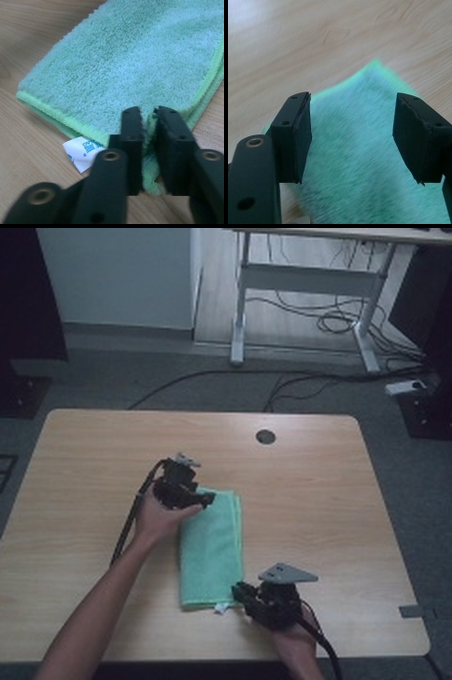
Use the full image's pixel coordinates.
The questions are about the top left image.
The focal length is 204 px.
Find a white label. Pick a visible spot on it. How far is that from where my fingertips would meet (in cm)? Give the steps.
Where the fingertips would meet: at (147, 123), depth ≈ 11.2 cm
White label: at (82, 153), depth ≈ 10.4 cm
Forward = object depth − fingertip depth = 10.4 − 11.2 = -0.8 cm
Right of the fingertips ≈ -3.4 cm
Down from the fingertips ≈ 1.5 cm
Straight-line distance = √(forward² + right² + down²) = √((-0.8)² + (-3.4)² + 1.5²) = 3.8 cm
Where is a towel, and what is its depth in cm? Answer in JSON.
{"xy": [144, 51], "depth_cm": 15.7}
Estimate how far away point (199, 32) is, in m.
0.150
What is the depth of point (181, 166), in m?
0.072
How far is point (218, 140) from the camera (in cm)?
11.1
